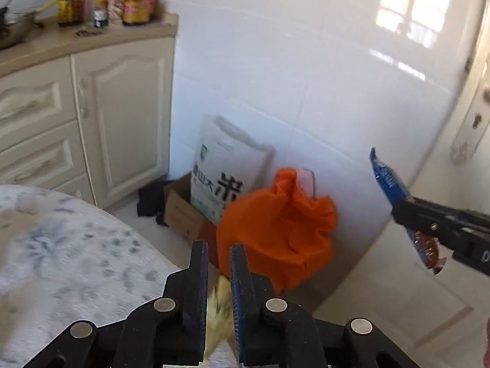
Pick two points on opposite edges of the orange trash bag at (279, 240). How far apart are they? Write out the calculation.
Physical size ≈ 29.6 cm
Edge pixels: (247, 193), (306, 279)
Apparent size = √((306 - 247)² + (279 - 193)²) = 104 px
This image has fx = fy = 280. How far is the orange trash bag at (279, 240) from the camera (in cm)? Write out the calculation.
Distance = focal length × physical size / apparent size = 280 × 29.6 / 104 = 79.7 cm
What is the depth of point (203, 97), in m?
0.990
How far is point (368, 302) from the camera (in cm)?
68.6
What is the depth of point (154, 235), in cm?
117.5
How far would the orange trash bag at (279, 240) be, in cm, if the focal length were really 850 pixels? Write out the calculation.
Distance = focal length × physical size / apparent size = 850 × 29.6 / 104 = 241.9 cm
